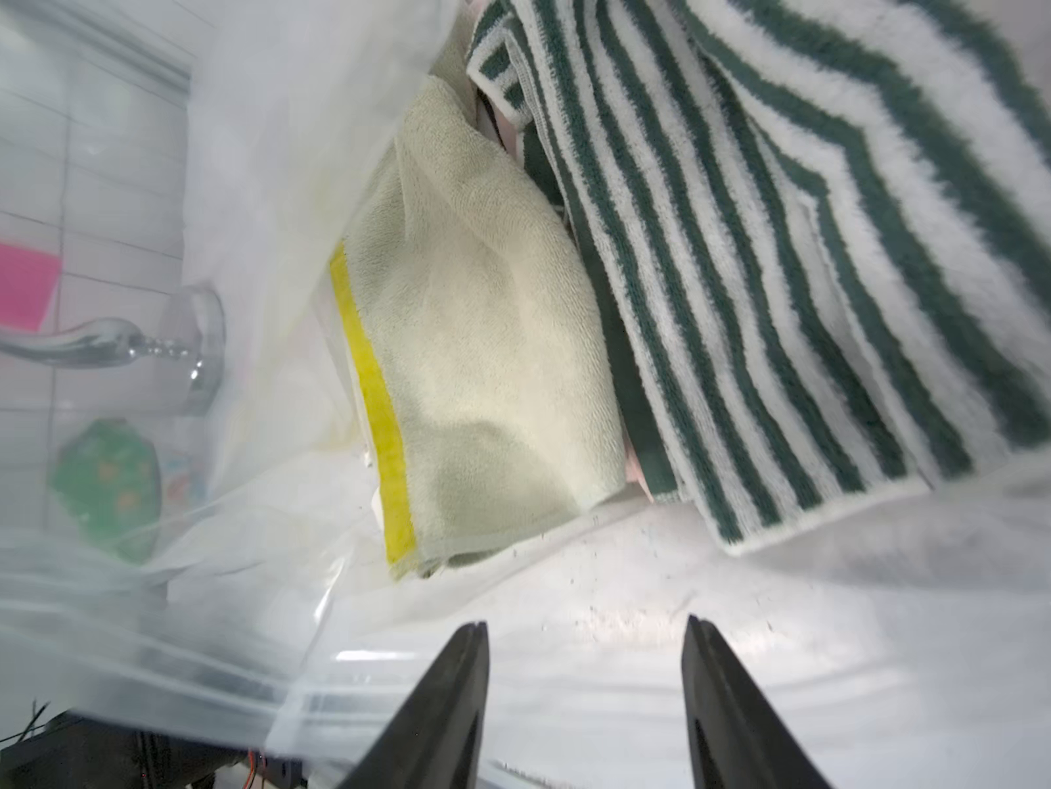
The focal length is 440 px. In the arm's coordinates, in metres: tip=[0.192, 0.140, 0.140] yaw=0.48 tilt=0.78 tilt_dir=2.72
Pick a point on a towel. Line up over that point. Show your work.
Towel: at (487, 316)
Where the gripper would land: (736, 544)
Offset right in the image ≈ -0.097 m
Offset up in the image ≈ 0.099 m
Image right, in the arm's axes = (cos(yaw), sin(yaw)) = (cos(0.48), sin(0.48)) = (0.887, 0.462)
Image up, in the arm's axes = (-sin(yaw), cos(yaw)) = (-0.462, 0.887)
Move = offset right × image right + offset up × image up = -0.097 × (0.887, 0.462) + 0.099 × (-0.462, 0.887) = (-0.132, 0.043) m
New position = tip + move = (0.192, 0.140) + (-0.132, 0.043) = (0.060, 0.183) m
Distance to move = √((-0.132)² + 0.043²) = 0.139 m
Lined up before moving (within 0.02 m)? 0.139 ≥ 0.02, so no
